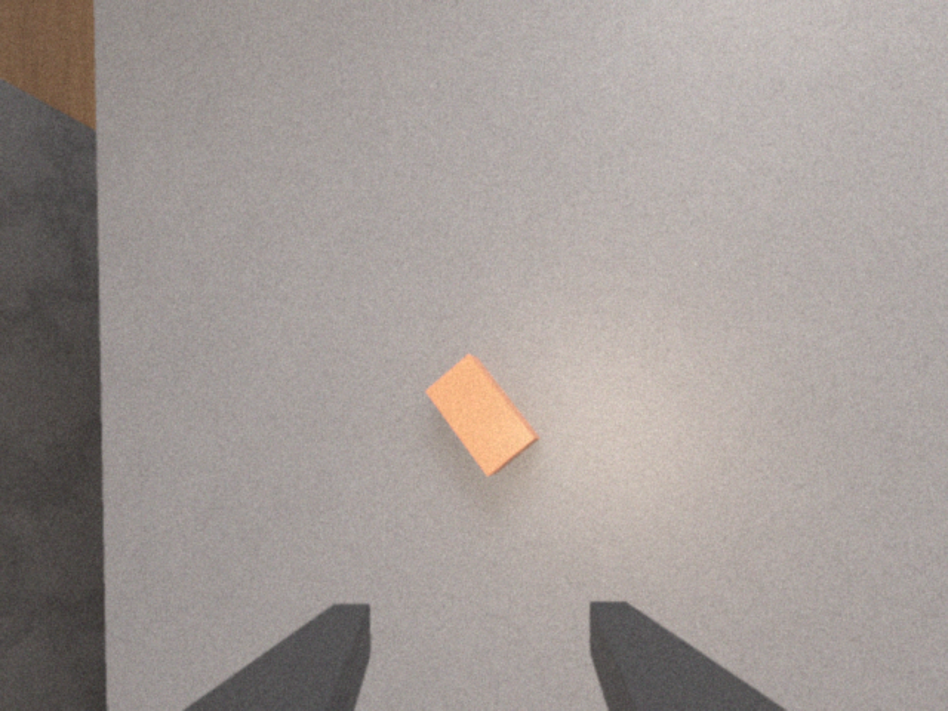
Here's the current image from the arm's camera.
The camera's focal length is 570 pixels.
The TCP must translate sideways to align with the block @ x=482, y=415, by 2 millimeters to the right.
The spot at pixel x=603, y=579 is located 174 millimeters from the end effector's fingertips.
The off-center distance of the spot at pixel x=99, y=122 from the gripper centerline is 256 millimeters to the left.
The distance separating the spot at pixel x=864, y=425 from the fingertips is 206 millimeters.
